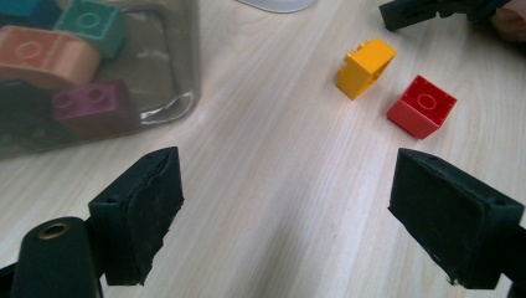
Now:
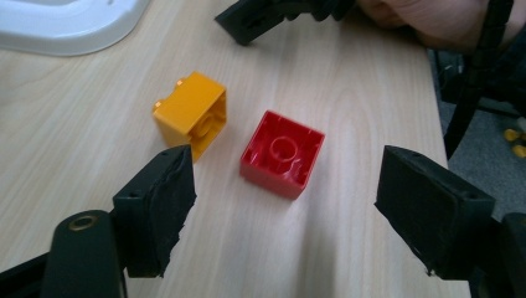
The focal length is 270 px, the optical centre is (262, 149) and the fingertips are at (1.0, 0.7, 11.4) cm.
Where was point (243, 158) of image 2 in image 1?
[401, 99]
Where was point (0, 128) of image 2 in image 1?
[232, 48]
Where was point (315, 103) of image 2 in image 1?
[441, 84]
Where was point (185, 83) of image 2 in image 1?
[370, 43]
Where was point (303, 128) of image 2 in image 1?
[442, 92]
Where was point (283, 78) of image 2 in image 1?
[418, 61]
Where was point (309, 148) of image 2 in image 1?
[444, 105]
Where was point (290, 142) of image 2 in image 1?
[431, 98]
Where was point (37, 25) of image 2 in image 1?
out of view
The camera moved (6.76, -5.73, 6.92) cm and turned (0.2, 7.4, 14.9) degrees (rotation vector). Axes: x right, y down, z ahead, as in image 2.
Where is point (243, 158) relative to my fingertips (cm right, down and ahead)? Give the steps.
Same point in image 1: (401, 99)
Lens distortion: small
With the camera's turn undone = (401, 99) rotated by (-0.2, -7.4, -14.9) degrees = (344, 75)
Disparity in x = 344 − 243 = 101 px
Pixels from centre = 344 − 262 = 82 px
Depth = (focal length × move right − pixels from centre × move ahead) ÷ disparity = (270 × 6.76 − 82 × 6.92) ÷ 101 = (1825.2 − 567.44) ÷ 101 = 1257.76 ÷ 101 = 12.5 cm
Right of the camera = (x − centre x) × depth ÷ focal length = (243 − 262) × 12.5 ÷ 270 = -0.9 cm
Down from the camera = (y − centre y) × depth ÷ focal length = (158 − 149) × 12.5 ÷ 270 = 0.4 cm
Offset = (right, down, depth) − fingertips = (-0.9, 0.4, 12.5) − (1.0, 0.7, 11.4) = (-1.9, -0.3, 1.1) cm
Between the fingers? maybe
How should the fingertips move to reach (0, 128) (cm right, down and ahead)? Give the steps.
Same point in image 1: (232, 48)
Lens distortion: small
With the camera's turn undone = (232, 48) rotated by (-0.2, -7.4, -14.9) degrees = (171, 62)
Disparity in x = 171 − 0 = 171 px
Pixels from centre = 171 − 262 = -91 px
Depth = (focal length × move right − pixels from centre × move ahead) ÷ disparity = (270 × 6.76 − (-91) × 6.92) ÷ 171 = (1825.2 − (-629.72)) ÷ 171 = 2454.92 ÷ 171 = 14.4 cm
Right of the camera = (x − centre x) × depth ÷ focal length = (0 − 262) × 14.4 ÷ 270 = -14.0 cm
Down from the camera = (y − centre y) × depth ÷ focal length = (128 − 149) × 14.4 ÷ 270 = -1.1 cm
Offset = (right, down, depth) − fingertips = (-14.0, -1.1, 14.4) − (1.0, 0.7, 11.4) = (-15.0, -1.8, 3.0) cm
Between the fingers? no
